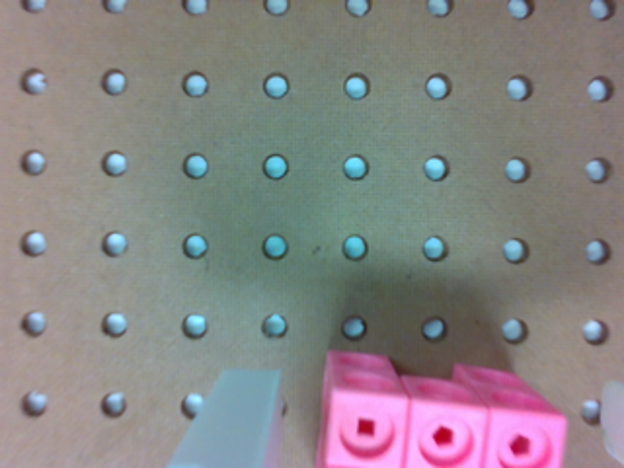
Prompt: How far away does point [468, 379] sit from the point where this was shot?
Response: 0.176 m

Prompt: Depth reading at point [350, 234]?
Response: 0.189 m

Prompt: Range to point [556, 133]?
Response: 0.188 m

